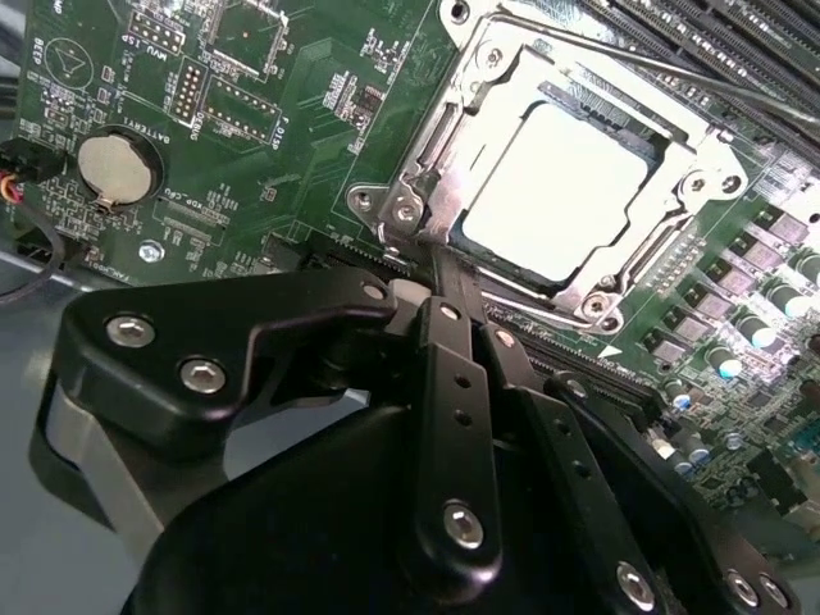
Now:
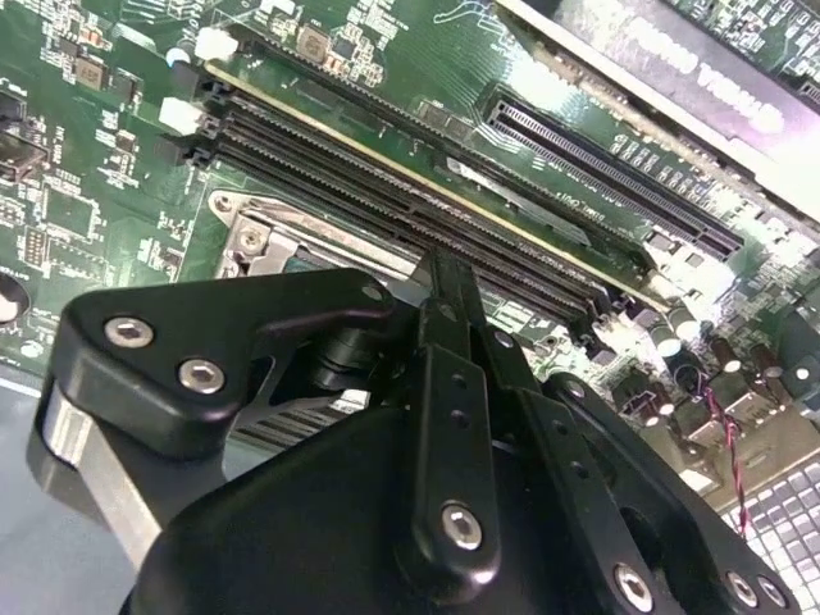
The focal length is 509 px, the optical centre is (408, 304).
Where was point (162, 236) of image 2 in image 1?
[362, 68]
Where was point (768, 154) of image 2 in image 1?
out of view
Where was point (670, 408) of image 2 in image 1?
out of view
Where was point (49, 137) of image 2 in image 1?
out of view
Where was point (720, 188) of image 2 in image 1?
out of view
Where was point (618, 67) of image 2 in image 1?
out of view
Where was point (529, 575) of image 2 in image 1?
on the gripper
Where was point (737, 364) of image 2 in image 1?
out of view
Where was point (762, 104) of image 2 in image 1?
out of view
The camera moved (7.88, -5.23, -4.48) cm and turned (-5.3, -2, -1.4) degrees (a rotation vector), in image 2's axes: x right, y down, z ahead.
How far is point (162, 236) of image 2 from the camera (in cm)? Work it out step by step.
In image 1: (362, 68)
Lens distortion: small
Corrected for the turn = (362, 68) rotated by (5.3, 2, 1.4) degrees = (385, 8)
Parallax in y = 8 - 236 = -228 px
Pixels from centre = 8 - 304 = -296 px
Depth = (focal length * move down - pixels from centre * move ahead) / parallax = (509 * (-5.23) - (-296) * (-4.48)) / (-228) = (-2662.07 - 1326.08) / (-228) = -3988.15 / (-228) = 17.5 cm
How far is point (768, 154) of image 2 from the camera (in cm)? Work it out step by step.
In image 1: out of view, so can't triangulate
Depth ~ 7.8 cm
